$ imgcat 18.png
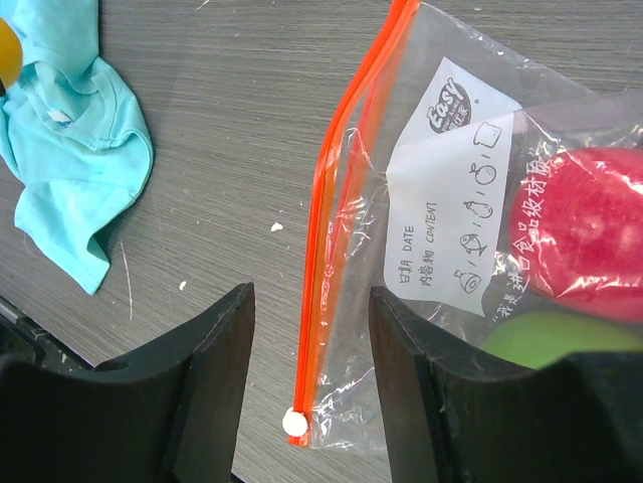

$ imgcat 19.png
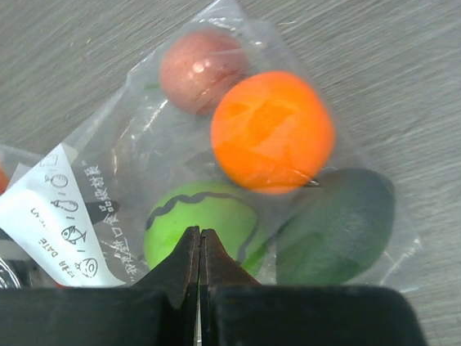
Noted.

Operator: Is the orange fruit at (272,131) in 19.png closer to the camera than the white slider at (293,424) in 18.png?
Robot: Yes.
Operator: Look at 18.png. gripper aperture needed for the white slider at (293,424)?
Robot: About 1.6 centimeters.
